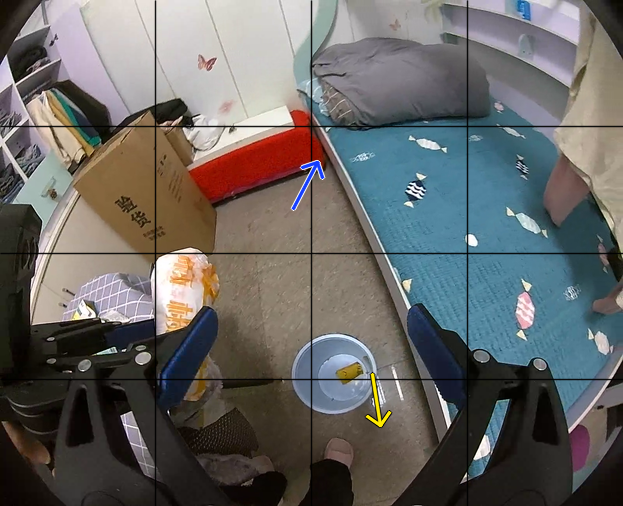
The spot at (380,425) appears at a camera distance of 670 millimetres.
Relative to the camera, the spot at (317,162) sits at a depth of 1421 millimetres.
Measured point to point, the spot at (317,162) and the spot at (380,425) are 1404 millimetres apart.
